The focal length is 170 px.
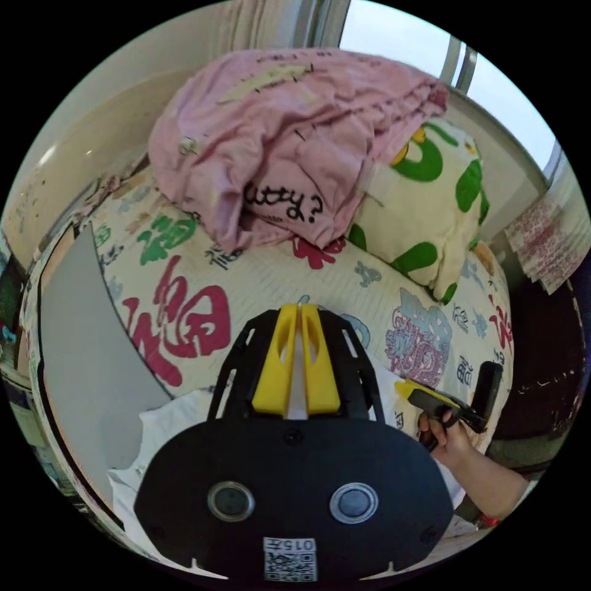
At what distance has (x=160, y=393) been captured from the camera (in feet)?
0.875

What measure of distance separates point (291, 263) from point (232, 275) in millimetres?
150

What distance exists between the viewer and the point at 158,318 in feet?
1.099

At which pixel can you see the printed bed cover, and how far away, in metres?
(258, 277), 0.406 metres

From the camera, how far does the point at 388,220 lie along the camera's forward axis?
369 mm

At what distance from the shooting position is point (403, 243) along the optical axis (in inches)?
14.85

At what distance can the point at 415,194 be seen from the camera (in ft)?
1.005

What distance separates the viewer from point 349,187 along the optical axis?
33.5cm

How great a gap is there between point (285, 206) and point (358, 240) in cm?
22.5

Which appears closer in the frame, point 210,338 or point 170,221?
point 210,338

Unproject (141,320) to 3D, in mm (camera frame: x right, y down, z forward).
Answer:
(-389, 46, 328)

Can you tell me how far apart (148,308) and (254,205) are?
379 mm

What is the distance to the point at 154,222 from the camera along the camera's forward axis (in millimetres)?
452

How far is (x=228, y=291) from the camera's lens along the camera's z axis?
38.2 centimetres

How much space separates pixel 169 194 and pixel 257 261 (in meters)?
0.464

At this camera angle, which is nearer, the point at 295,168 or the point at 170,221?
the point at 295,168

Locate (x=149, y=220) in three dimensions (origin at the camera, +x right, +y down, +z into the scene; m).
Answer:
(-0.542, -0.299, 0.455)

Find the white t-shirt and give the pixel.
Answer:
(184,418)
